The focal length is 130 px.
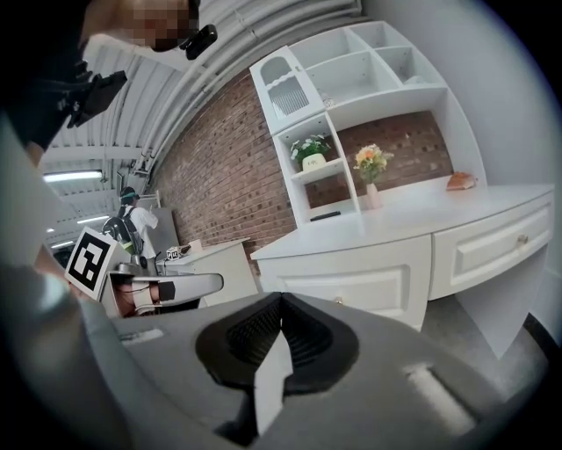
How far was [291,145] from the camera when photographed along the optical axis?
700mm

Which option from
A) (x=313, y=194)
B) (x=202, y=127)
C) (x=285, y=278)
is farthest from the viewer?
(x=202, y=127)

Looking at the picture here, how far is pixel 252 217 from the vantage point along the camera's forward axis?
114.0 centimetres

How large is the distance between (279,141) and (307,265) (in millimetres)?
630

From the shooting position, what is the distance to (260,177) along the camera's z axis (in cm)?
104.1

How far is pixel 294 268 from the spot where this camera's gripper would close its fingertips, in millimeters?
186

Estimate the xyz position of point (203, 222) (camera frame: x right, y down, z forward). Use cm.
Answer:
(-95.6, -4.1, 147.7)

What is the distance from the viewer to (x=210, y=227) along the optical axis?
1.42 metres

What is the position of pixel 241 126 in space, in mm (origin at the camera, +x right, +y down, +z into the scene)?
(-371, -928, 1033)

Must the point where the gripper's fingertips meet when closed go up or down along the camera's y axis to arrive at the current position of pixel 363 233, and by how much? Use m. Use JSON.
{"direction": "up", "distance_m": 0.037}

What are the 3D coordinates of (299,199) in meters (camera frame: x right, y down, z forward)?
(0.093, -0.137, 0.679)

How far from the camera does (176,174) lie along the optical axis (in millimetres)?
1642

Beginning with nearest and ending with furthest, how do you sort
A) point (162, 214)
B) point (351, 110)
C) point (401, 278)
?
point (401, 278)
point (351, 110)
point (162, 214)

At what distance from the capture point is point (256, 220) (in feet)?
3.68

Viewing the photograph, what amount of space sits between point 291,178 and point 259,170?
0.53 m

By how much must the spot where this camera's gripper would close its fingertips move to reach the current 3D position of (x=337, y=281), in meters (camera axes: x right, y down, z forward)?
(0.120, 0.060, 0.141)

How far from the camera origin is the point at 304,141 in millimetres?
609

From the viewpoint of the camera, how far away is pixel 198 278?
13.5cm

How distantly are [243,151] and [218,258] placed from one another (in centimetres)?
91.9

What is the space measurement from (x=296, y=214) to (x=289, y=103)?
585 millimetres

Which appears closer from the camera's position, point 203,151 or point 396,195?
point 396,195

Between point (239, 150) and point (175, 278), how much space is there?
1252mm

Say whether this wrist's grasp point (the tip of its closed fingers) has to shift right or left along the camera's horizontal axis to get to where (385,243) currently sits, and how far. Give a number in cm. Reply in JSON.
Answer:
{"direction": "right", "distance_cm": 18.5}

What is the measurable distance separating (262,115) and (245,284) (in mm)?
1426

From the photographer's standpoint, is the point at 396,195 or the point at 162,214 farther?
the point at 162,214

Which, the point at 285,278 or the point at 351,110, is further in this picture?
the point at 351,110

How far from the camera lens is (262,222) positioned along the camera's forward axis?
1.10 m
